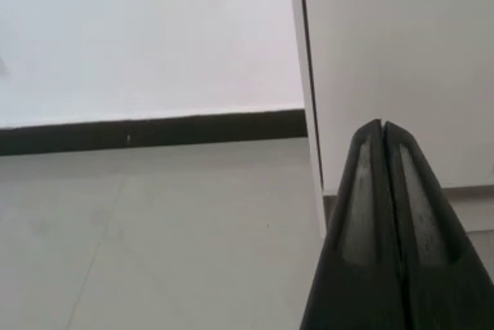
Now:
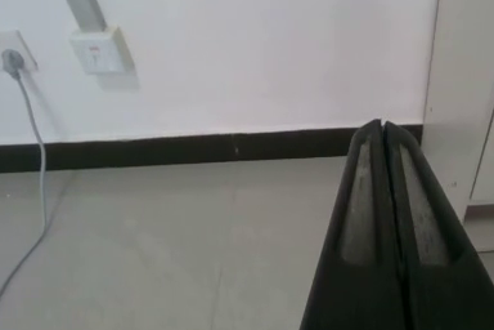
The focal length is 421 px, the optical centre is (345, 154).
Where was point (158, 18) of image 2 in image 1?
[8, 3]
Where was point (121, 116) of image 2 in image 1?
out of view
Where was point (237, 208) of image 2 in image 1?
[116, 195]
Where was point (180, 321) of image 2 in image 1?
[34, 310]
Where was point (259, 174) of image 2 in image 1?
[145, 161]
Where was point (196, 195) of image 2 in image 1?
[78, 182]
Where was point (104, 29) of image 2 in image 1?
out of view
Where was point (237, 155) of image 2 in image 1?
[123, 142]
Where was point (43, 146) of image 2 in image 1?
out of view
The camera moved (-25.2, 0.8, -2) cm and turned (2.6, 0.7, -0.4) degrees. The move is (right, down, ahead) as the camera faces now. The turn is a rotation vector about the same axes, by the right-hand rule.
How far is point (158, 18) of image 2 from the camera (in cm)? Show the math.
Same point in image 1: (8, 3)
Lens distortion: small
Corrected for the turn = (8, 3) rotated by (-2.6, -0.7, 0.4) degrees = (6, 21)
Disparity in x = 6 - 158 = -152 px
Pixels from centre = 6 - 345 = -339 px
Depth = (focal length * move right - pixels from centre * move ahead) / disparity = (421 * (-25.2) - (-339) * (-2)) / (-152) = (-10609.2 - 678) / (-152) = -11287.2 / (-152) = 74.3 cm
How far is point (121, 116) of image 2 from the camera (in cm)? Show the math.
Same point in image 1: out of view, so can't triangulate
Estimated depth ~ 84.2 cm
